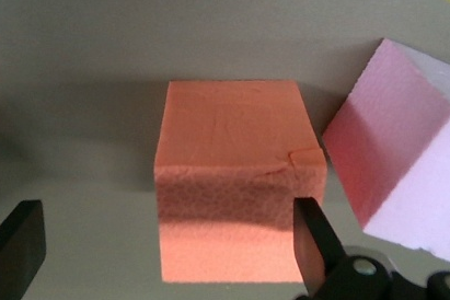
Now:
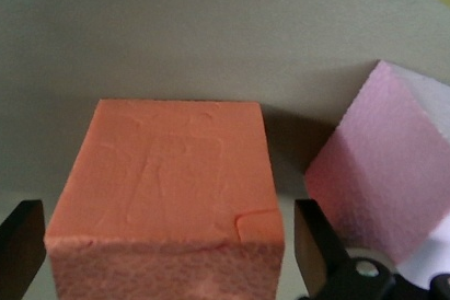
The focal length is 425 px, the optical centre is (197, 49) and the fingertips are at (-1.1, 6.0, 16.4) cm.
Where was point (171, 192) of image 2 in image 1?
[239, 139]
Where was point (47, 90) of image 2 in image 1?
[126, 75]
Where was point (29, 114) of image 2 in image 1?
[110, 95]
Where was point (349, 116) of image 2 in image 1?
[360, 83]
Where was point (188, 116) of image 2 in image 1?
[242, 91]
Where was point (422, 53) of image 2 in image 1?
[416, 32]
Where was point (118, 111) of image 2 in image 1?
[186, 88]
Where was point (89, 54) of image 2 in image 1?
[160, 45]
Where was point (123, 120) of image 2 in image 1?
[191, 95]
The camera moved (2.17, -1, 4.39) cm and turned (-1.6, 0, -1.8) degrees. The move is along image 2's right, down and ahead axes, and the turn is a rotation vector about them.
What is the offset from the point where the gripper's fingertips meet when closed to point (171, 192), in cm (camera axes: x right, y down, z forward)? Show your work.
Same point in image 1: (239, 139)
Lens distortion: small
With the camera's turn undone = (239, 139) rotated by (1.6, 0, 1.8) degrees = (236, 128)
Disparity in x = 236 - 171 = 65 px
Pixels from centre = 236 - 197 = 39 px
Depth = (focal length · move right - pixels from centre · move ahead) / disparity = (425 · 2.17 - 39 · 4.39) / 65 = (922.25 - 171.21) / 65 = 751.04 / 65 = 11.6 cm
Right of the camera = (x - centre x) · depth / focal length = (171 - 197) · 11.6 / 425 = -0.7 cm
Down from the camera = (y - centre y) · depth / focal length = (192 - 49) · 11.6 / 425 = 3.9 cm
Offset = (right, down, depth) - fingertips = (-0.7, 3.9, 11.6) - (-1.1, 6.0, 16.4) = (0.4, -2.1, -4.8) cm
Would closing now pinch that exact spot? no
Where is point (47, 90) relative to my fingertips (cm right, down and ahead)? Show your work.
Same point in image 1: (126, 75)
Lens distortion: small
With the camera's turn undone = (126, 75) rotated by (1.6, 0, 1.8) degrees = (125, 61)
Disparity in x = 125 - 47 = 78 px
Pixels from centre = 125 - 197 = -72 px
Depth = (focal length · move right - pixels from centre · move ahead) / disparity = (425 · 2.17 - (-72) · 4.39) / 78 = (922.25 - (-316.08)) / 78 = 1238.33 / 78 = 15.9 cm
Right of the camera = (x - centre x) · depth / focal length = (47 - 197) · 15.9 / 425 = -5.6 cm
Down from the camera = (y - centre y) · depth / focal length = (90 - 49) · 15.9 / 425 = 1.5 cm
Offset = (right, down, depth) - fingertips = (-5.6, 1.5, 15.9) - (-1.1, 6.0, 16.4) = (-4.5, -4.5, -0.5) cm
Would closing now pinch that exact spot? no
